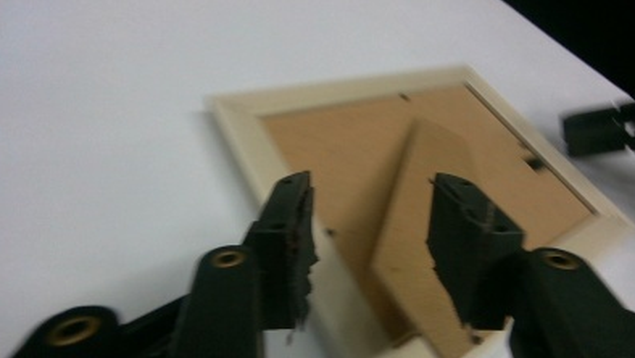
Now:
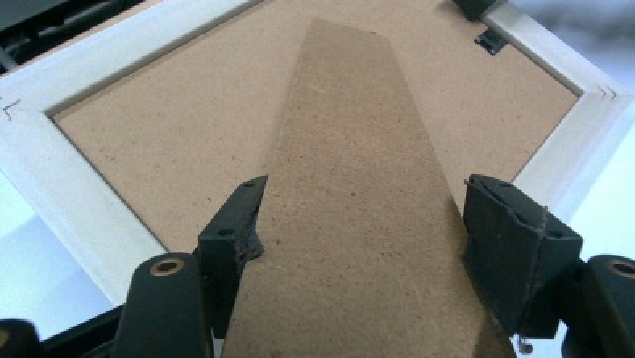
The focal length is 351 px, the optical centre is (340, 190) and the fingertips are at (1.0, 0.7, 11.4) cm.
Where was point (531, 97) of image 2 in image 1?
[559, 204]
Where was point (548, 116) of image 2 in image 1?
[570, 219]
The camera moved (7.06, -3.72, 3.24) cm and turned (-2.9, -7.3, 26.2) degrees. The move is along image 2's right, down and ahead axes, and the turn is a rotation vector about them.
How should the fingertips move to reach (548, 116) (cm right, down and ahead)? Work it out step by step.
In image 1: (570, 219)
Lens distortion: small
With the camera's turn undone = (570, 219) rotated by (2.9, 7.3, -26.2) degrees = (624, 78)
Parallax in x = 624 - 548 = 76 px
Pixels from centre = 624 - 340 = 284 px
Depth = (focal length * move right - pixels from centre * move ahead) / parallax = (351 * 7.06 - 284 * 3.24) / 76 = (2478.06 - 920.16) / 76 = 1557.9 / 76 = 20.5 cm
Right of the camera: about 12.3 cm
Down from the camera: about -4.4 cm
From the fingertips = (right, down, depth) - fingertips = (12.3, -4.4, 20.5) - (1.0, 0.7, 11.4) = (11.3, -5.1, 9.1) cm
Would the fingertips close on that exact spot? no
